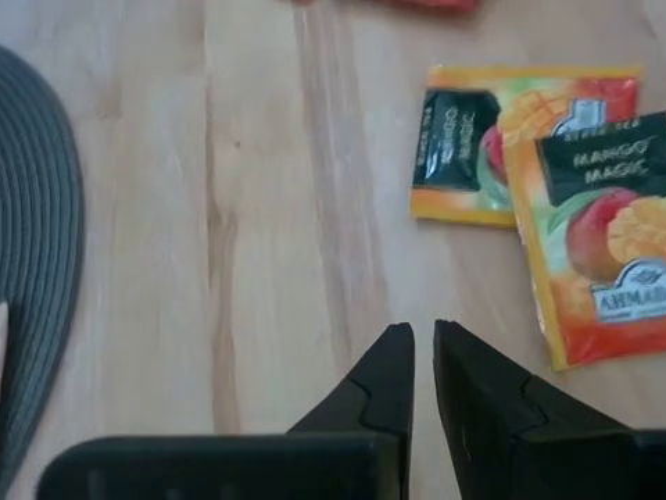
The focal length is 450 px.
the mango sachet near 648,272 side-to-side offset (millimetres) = 72 right
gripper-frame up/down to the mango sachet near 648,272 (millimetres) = 4 up
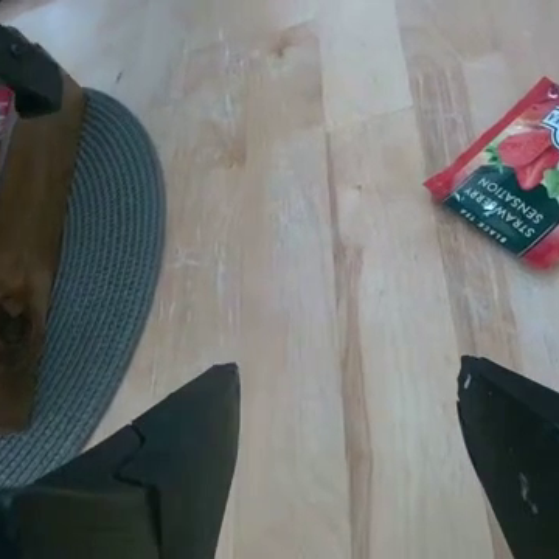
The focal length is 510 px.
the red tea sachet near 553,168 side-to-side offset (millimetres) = 95 right
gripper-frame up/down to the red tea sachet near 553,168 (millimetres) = 30 up
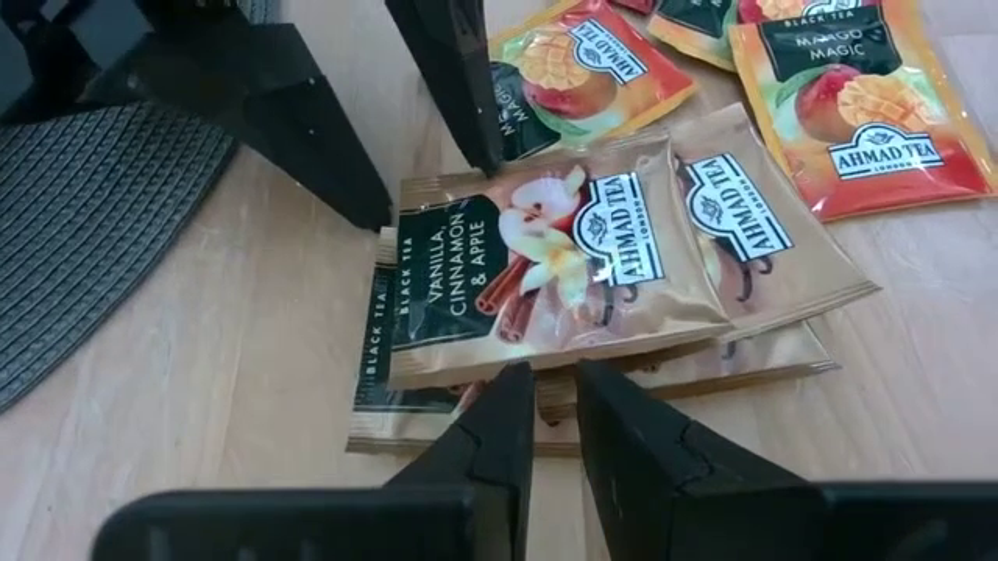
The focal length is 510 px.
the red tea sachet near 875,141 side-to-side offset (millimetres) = 105 right
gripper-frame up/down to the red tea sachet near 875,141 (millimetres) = 45 up
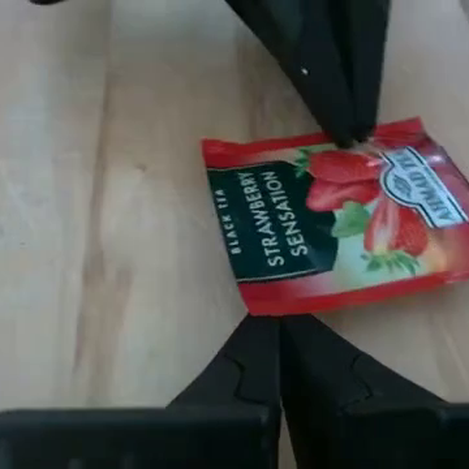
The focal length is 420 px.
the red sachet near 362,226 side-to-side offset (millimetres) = 24 right
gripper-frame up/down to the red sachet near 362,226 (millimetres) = 21 up
